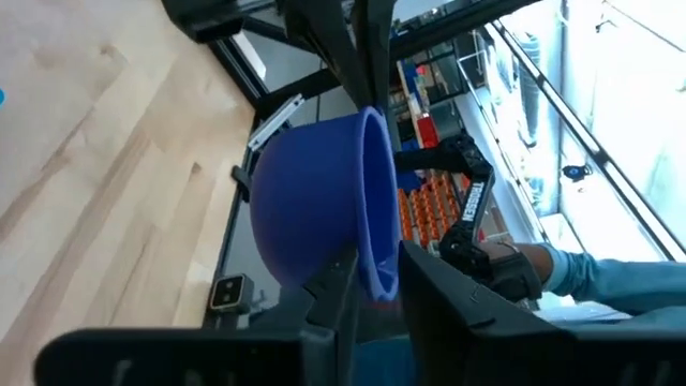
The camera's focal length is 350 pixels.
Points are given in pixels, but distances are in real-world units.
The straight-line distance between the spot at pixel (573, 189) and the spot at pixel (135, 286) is 4.98 m.
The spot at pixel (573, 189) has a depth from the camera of 4.29 m.
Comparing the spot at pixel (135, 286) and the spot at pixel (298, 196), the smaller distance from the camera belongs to the spot at pixel (298, 196).
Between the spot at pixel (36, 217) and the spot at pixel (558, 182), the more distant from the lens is the spot at pixel (558, 182).
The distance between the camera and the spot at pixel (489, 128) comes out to 4.89 m.
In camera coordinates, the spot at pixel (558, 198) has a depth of 4.57 m.
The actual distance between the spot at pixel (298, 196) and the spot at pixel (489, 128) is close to 5.28 m.
